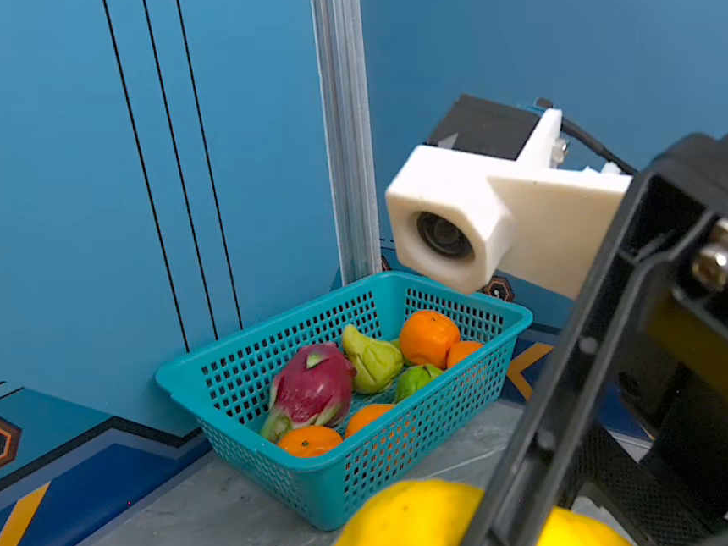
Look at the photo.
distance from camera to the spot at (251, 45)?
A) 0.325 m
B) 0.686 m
B) 0.686 m
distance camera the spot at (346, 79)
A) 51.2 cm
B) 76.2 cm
B) 76.2 cm
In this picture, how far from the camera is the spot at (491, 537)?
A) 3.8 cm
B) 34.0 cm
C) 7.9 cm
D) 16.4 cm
C) 7.9 cm
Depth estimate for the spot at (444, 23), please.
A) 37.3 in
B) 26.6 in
B) 26.6 in
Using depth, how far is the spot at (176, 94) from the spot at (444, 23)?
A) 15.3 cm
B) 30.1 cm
B) 30.1 cm
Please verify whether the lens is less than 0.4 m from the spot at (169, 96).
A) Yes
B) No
B) No
